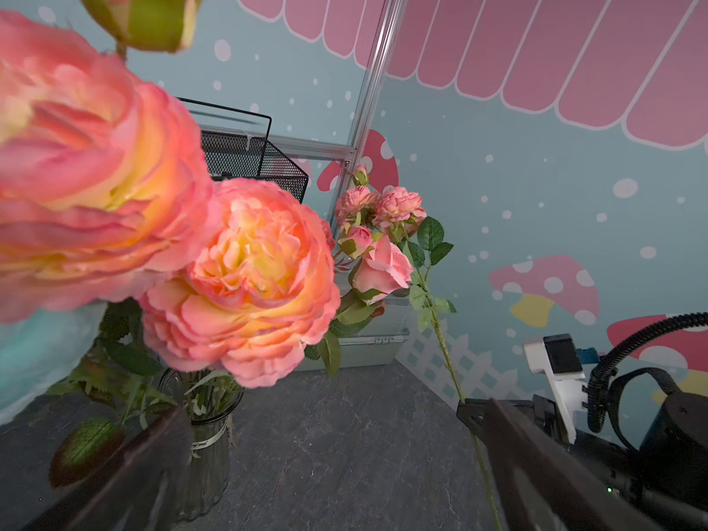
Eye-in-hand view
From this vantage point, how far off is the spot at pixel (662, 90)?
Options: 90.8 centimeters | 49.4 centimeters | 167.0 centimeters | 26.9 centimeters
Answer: 49.4 centimeters
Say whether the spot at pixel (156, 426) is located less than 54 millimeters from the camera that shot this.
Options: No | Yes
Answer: No
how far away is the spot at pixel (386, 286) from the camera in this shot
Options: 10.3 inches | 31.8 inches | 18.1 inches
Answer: 10.3 inches
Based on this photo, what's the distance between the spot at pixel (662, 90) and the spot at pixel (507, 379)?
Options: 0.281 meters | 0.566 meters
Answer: 0.566 meters
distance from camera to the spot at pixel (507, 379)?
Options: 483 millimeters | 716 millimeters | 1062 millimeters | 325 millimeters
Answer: 716 millimeters
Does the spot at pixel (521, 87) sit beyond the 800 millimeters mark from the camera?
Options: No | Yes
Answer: No
